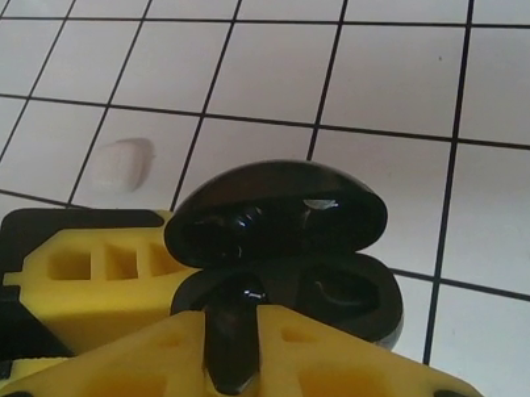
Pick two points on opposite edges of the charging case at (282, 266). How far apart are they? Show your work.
Physical size ≈ 4.7 cm
Edge pixels: (173, 299), (377, 238)
Size in the image = √((377 − 173)² + (299 − 238)²) = 213 px
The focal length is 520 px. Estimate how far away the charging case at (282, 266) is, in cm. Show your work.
Depth = focal length × physical size / size in the image = 520 × 4.7 / 213 = 11.5 cm
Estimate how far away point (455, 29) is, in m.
0.403
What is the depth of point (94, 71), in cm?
51.4
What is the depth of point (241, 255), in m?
0.116
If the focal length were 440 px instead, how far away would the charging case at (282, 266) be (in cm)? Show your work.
Depth = focal length × physical size / size in the image = 440 × 4.7 / 213 = 9.7 cm
